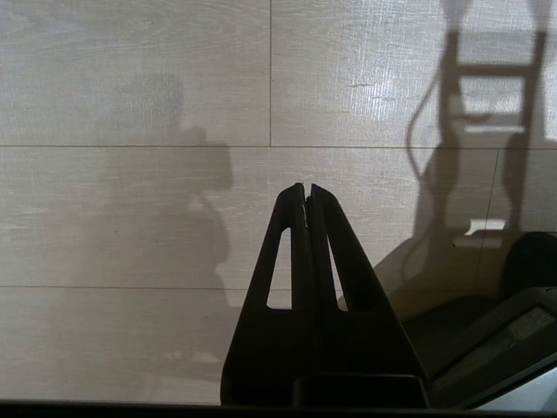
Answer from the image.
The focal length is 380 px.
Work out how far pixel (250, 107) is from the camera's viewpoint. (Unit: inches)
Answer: 17.9 inches
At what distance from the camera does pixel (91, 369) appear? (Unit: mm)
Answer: 562 millimeters
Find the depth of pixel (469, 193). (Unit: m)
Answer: 0.485 meters
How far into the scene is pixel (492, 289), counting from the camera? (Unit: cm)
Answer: 52.2 centimeters
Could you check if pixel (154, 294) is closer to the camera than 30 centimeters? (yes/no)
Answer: No
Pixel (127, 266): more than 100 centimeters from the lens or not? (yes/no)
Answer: No
